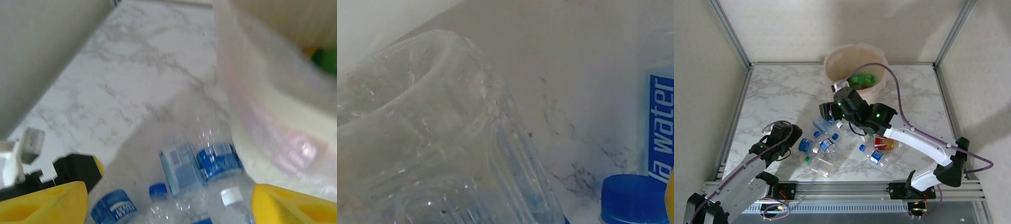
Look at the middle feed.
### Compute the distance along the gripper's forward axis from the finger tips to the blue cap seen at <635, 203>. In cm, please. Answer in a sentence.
Measured along the approach axis, the fingertips are short of the blue cap seen at <635, 203> by 4.9 centimetres.

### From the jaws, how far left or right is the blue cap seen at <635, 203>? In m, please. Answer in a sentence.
In the left-right direction, the blue cap seen at <635, 203> is displaced from the claw by 0.069 metres to the right.

